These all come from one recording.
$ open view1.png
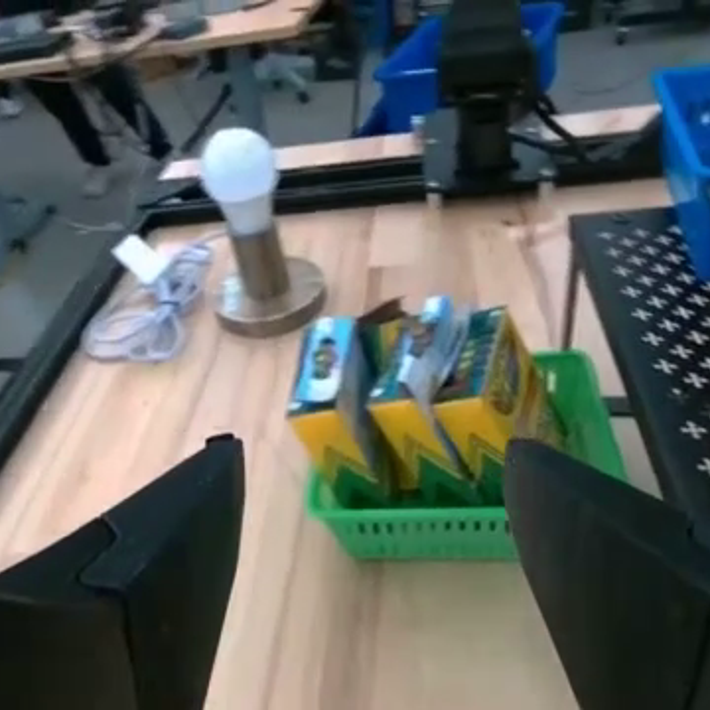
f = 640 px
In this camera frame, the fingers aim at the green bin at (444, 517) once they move down.
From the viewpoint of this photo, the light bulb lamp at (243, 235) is 50 centimeters away.
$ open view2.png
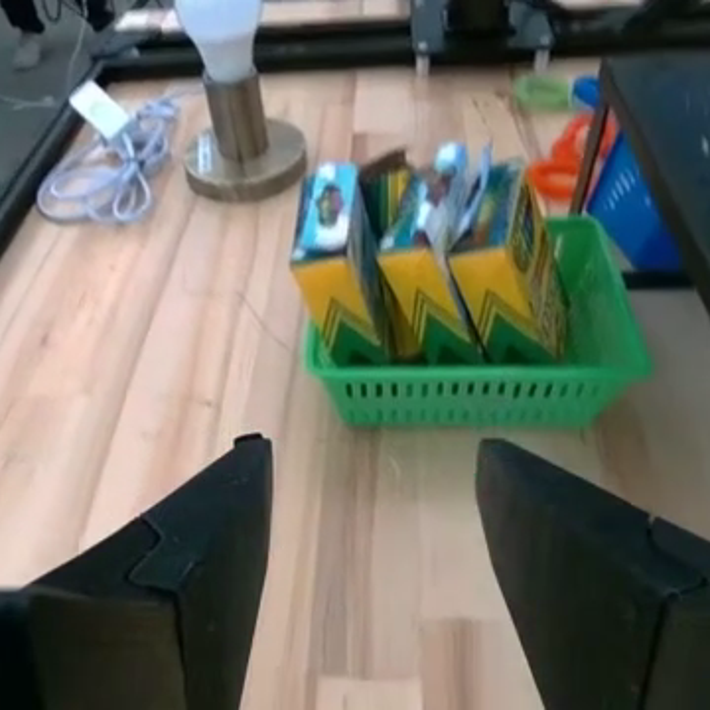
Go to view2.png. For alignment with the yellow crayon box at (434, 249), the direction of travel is right.
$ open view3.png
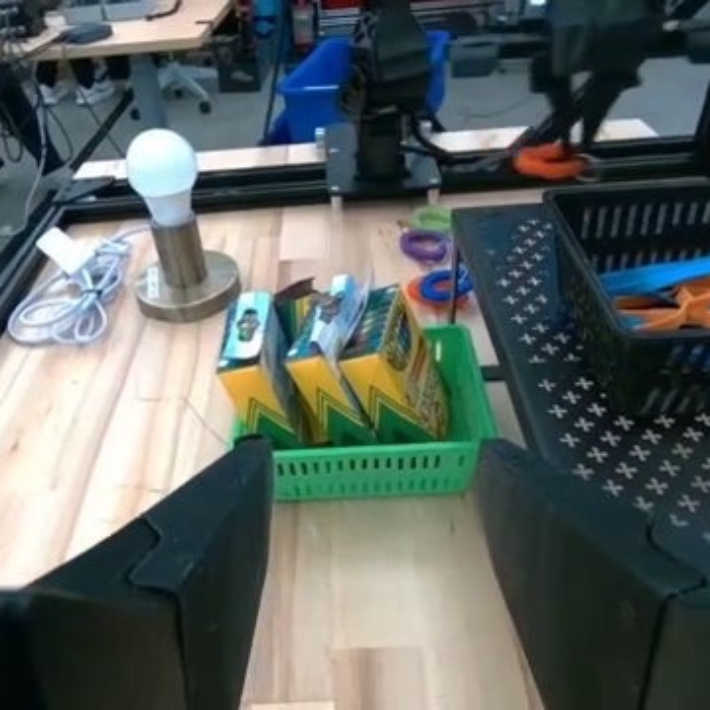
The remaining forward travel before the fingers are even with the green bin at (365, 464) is 24 centimeters.
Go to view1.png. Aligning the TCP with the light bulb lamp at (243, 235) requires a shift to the left.
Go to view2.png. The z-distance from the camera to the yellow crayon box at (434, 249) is 27 centimeters.
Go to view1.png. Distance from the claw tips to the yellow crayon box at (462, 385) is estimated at 20 centimeters.
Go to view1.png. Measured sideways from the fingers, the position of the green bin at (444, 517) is 5 centimeters to the right.
